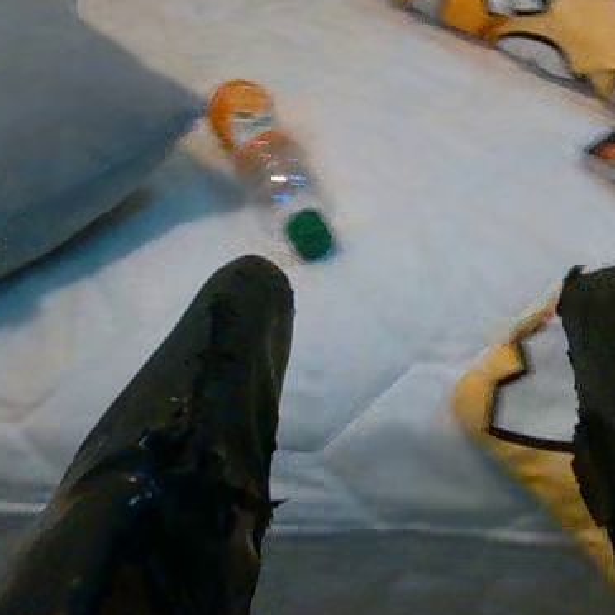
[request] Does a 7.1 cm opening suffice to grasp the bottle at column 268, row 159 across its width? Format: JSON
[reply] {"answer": true}
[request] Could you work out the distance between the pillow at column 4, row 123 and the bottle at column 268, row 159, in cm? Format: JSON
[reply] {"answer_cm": 16.6}
